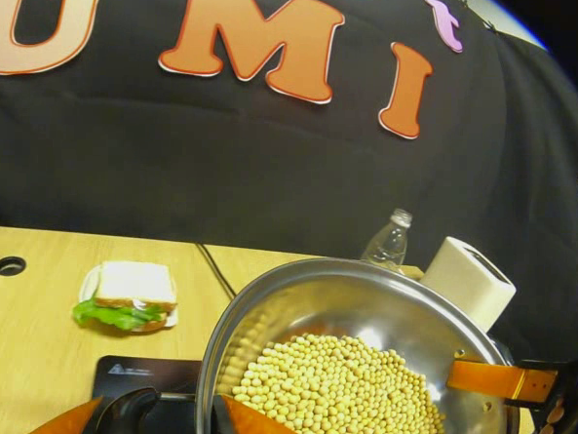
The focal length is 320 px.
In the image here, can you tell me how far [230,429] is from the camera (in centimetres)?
9.3

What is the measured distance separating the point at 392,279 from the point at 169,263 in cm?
38.7

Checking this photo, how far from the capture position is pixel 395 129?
2.580ft

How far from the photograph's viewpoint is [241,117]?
0.621m

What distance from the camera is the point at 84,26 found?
38.0cm

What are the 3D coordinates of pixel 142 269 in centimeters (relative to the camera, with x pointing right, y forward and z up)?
(-20.9, 40.7, -8.6)

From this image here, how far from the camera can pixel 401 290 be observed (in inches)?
11.49

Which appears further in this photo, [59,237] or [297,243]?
[297,243]

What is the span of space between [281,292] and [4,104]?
60.7cm

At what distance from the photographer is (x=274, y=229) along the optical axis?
79.2cm

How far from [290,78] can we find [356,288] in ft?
1.728

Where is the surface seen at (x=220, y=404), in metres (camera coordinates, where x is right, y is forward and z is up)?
(-0.023, 0.114, -0.094)

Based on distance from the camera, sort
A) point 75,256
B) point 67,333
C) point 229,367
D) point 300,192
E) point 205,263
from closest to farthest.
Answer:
point 229,367 < point 67,333 < point 75,256 < point 205,263 < point 300,192

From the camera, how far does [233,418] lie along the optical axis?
0.102 meters

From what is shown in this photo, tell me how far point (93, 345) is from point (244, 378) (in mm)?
219

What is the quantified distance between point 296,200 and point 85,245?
19.64 inches

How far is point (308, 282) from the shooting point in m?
0.250

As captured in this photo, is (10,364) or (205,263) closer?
(10,364)

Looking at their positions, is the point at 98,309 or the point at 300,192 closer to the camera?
the point at 98,309

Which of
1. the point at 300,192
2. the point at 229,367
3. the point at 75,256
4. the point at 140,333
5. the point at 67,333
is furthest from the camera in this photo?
the point at 300,192

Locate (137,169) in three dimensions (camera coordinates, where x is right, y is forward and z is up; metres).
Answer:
(-0.297, 0.575, 0.118)

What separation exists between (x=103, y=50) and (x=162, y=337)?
1.822 feet

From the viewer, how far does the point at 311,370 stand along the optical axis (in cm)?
22.0
